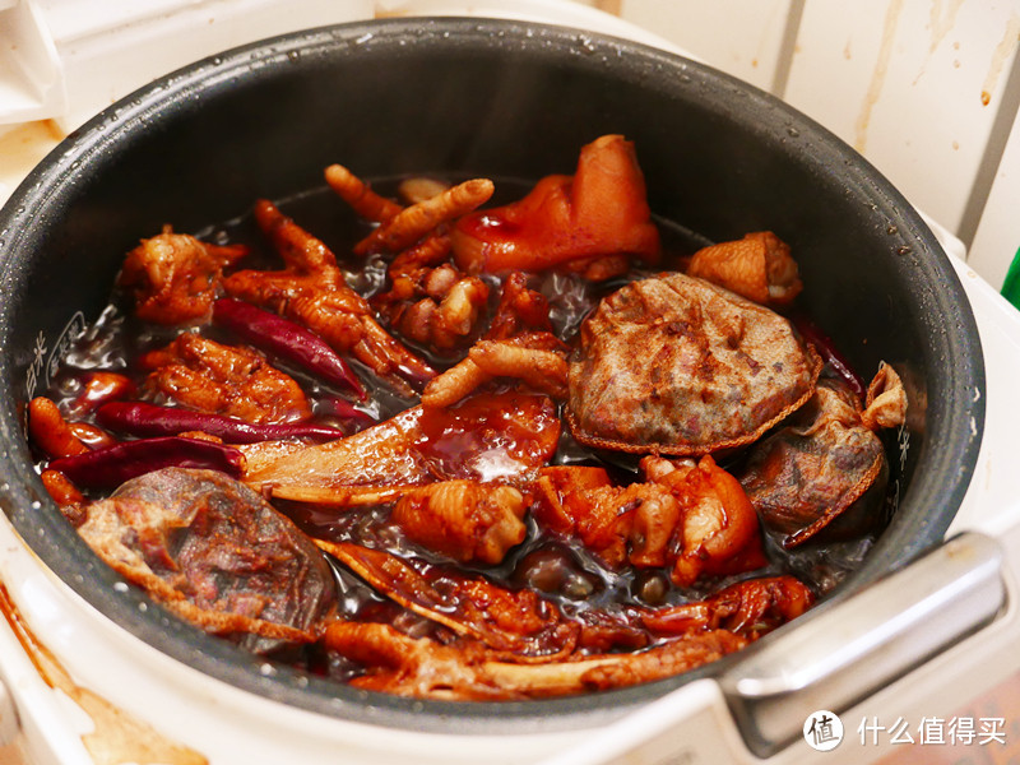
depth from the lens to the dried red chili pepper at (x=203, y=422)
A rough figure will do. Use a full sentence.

Along the camera's viewing axis, the dried red chili pepper at (x=203, y=422) is 40 cm out.

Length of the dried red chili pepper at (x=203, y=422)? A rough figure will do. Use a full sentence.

The estimated length of the dried red chili pepper at (x=203, y=422) is 6 cm.

